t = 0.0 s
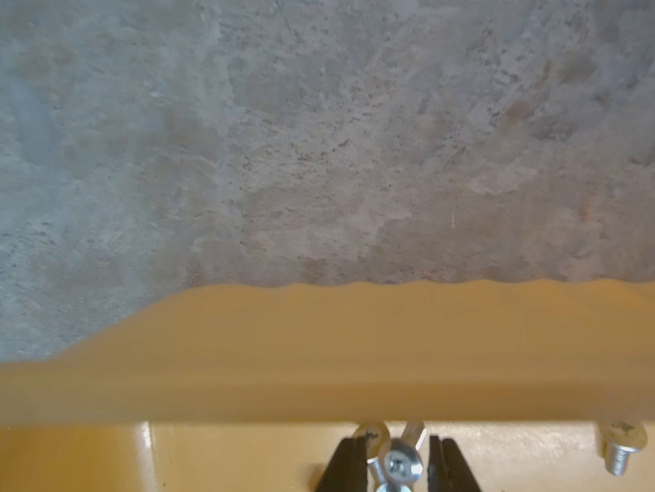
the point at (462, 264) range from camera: 102 mm
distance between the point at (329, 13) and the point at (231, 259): 64 mm
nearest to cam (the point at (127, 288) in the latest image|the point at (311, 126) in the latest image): the point at (311, 126) in the latest image
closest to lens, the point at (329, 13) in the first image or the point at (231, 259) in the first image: the point at (329, 13) in the first image
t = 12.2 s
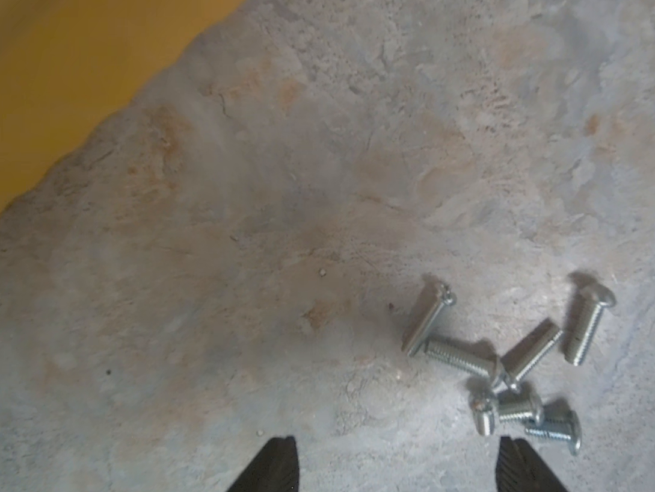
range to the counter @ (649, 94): 90 mm
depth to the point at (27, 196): 121 mm
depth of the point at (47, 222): 122 mm
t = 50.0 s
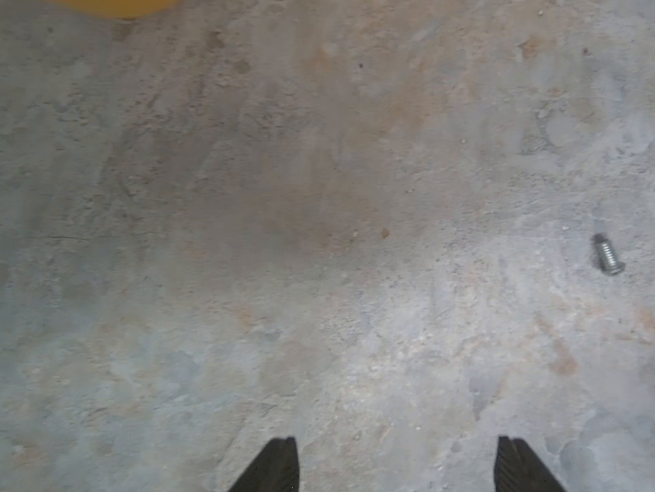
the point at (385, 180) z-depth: 155 mm
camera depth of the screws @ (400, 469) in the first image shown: 115 mm
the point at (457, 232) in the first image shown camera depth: 101 mm
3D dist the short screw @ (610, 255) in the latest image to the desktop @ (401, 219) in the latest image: 83 mm
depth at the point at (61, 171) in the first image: 119 mm
